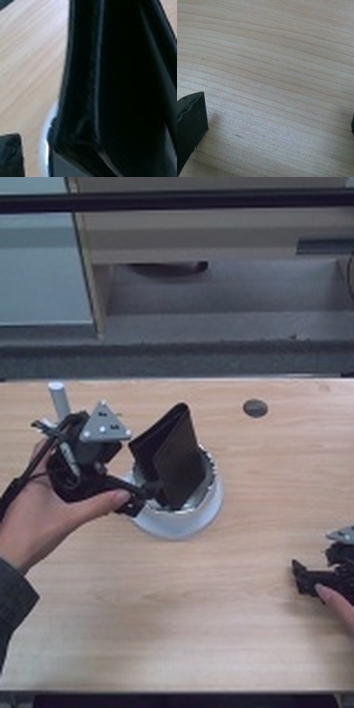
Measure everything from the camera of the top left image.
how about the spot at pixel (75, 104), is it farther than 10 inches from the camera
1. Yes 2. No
2
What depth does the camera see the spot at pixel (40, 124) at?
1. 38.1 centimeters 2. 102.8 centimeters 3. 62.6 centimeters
1
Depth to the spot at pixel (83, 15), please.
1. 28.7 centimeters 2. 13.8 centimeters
2
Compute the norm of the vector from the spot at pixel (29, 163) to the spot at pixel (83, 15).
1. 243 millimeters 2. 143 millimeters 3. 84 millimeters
1
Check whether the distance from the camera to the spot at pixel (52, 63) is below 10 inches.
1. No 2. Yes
1
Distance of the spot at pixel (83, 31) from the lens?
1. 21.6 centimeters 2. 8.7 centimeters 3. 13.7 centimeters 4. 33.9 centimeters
3
